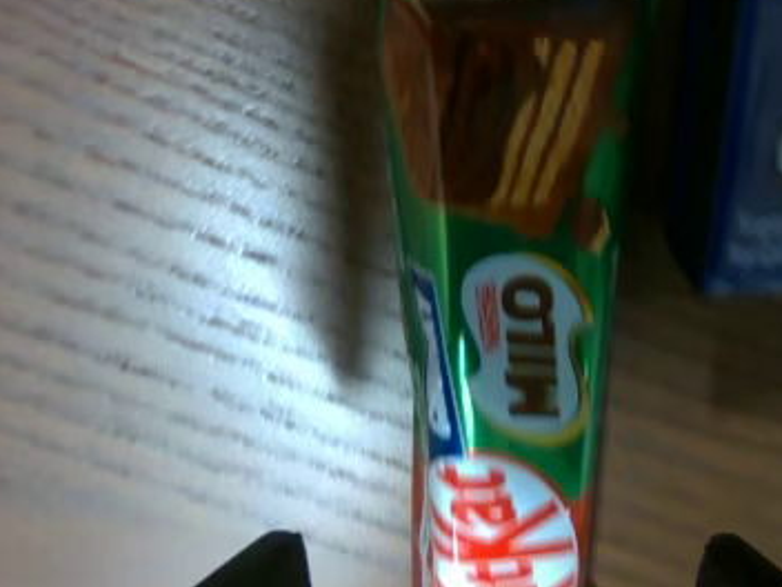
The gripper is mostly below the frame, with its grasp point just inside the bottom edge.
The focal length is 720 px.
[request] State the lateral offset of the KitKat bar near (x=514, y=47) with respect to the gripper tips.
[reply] 0.3 cm right
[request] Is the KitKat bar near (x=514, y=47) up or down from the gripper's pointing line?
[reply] up
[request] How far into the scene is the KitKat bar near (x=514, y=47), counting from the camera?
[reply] 7.2 cm
